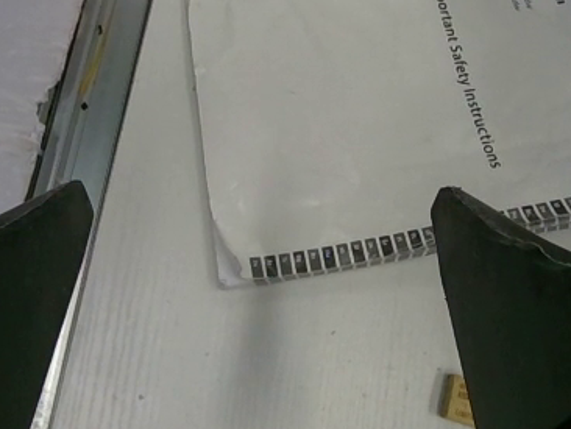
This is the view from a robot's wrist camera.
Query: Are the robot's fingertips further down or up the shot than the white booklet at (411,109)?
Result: In the shot, the robot's fingertips appear further down.
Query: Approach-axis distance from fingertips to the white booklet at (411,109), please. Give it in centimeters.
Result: It's 15.8 centimeters.
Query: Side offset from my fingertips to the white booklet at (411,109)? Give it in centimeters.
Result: 7.9 centimeters right, more or less.
